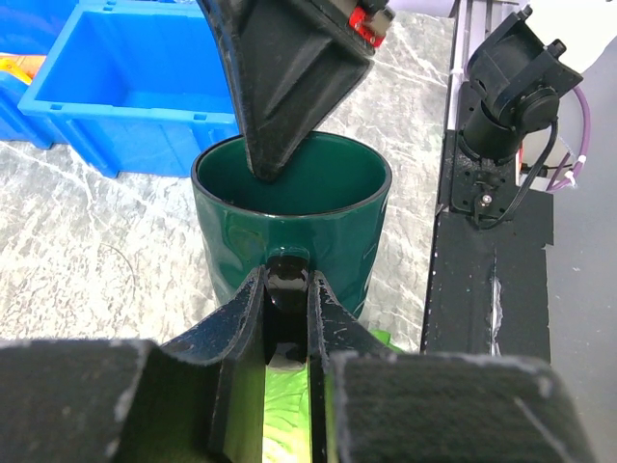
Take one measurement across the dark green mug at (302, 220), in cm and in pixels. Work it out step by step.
Real span ≈ 7.8 cm
Edge pixels: (197, 211), (381, 228)
Span in pixels = √((381 − 197)² + (228 − 211)²) = 185 px
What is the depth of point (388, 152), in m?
0.46
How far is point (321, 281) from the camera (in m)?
0.13
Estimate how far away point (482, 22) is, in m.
0.56
